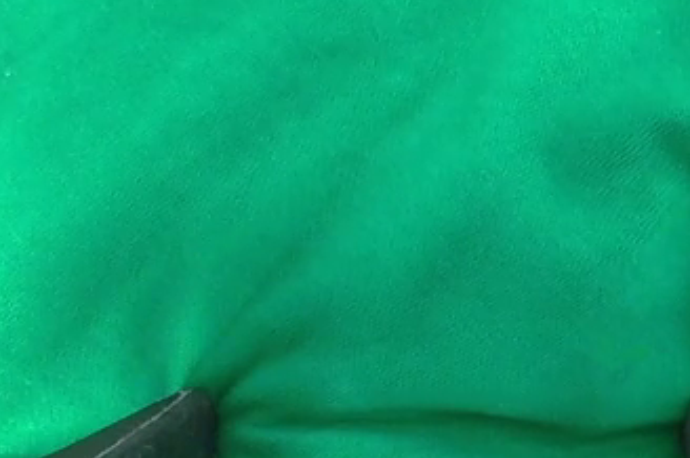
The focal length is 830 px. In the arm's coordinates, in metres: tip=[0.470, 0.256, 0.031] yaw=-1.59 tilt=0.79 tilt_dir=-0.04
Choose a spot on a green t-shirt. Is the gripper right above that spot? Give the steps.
Green t-shirt: at (457, 141)
Spot straight below the gripper: (442, 417)
Error right in the image ≈ 0.002 m
Error up in the image ≈ 0.048 m
Image right, in the arm's axes = (cos(yaw), sin(yaw)) = (cos(-1.59), sin(-1.59)) = (-0.019, -1.000)
Image up, in the arm's axes = (-sin(yaw), cos(yaw)) = (1.000, -0.019)
Move = error right * image right + error up * image up = 0.002 * (-0.019, -1.000) + 0.048 * (1.000, -0.019) = (0.048, -0.003) m
New position = tip + move = (0.470, 0.256) + (0.048, -0.003) = (0.518, 0.253) m
Length of the move = sqrt(0.048^2 + (-0.003)^2) = 0.048 m
Lined up (within 0.02 m)? 0.048 >= 0.02, so no
